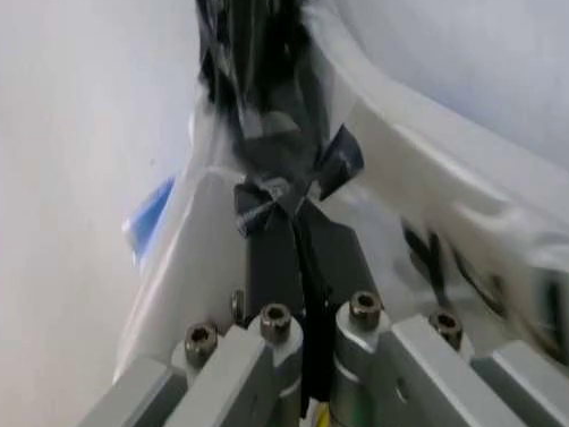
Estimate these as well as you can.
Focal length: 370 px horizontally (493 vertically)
### For pixel (121,266) and pixel (456,75), which is farther from the camera?
Probably pixel (121,266).

### What is the Euclidean distance between pixel (456,75) and pixel (121,266) (millimetres)?
They're about 289 mm apart.

### Okay, pixel (253,53) versus pixel (498,57): which one's closer to the camera?
Pixel (253,53) sits closer.

### Give the 3D distance separating pixel (321,231) and pixel (253,53). [millimetres]
That's roughly 70 mm.

### Which lies at the greater depth: pixel (544,133) or pixel (321,231)?
Looks like pixel (544,133).

